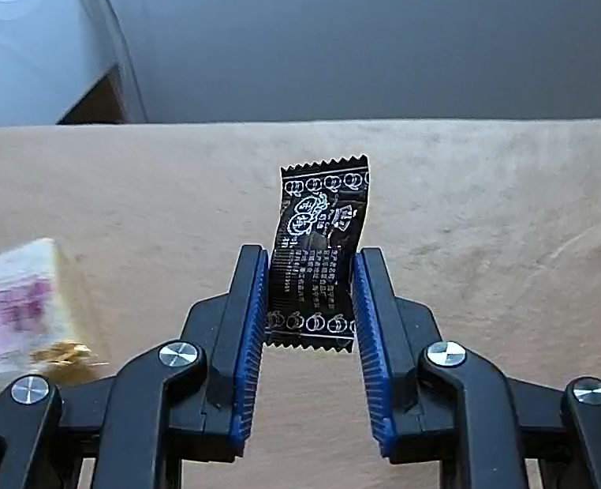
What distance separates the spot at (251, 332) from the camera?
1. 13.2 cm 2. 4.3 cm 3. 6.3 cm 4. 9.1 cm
4. 9.1 cm
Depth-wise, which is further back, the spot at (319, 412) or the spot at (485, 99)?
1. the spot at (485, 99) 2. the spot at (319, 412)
1. the spot at (485, 99)
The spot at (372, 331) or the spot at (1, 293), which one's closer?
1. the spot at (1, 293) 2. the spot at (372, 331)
2. the spot at (372, 331)
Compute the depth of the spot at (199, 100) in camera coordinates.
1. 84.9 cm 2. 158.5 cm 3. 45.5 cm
1. 84.9 cm
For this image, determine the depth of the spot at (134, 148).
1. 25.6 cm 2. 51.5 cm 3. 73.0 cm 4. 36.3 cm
4. 36.3 cm
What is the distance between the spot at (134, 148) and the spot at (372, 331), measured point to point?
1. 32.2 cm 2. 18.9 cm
1. 32.2 cm
